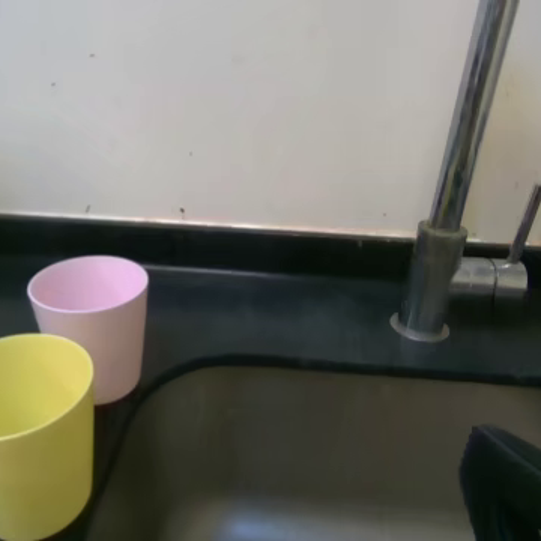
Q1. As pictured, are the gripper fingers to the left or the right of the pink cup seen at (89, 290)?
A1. right

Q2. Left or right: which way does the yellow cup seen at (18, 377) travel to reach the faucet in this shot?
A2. right

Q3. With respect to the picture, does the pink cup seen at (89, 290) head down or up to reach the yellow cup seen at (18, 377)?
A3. down

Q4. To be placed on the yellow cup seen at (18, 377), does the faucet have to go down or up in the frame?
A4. down

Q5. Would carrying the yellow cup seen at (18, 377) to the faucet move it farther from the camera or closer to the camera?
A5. farther

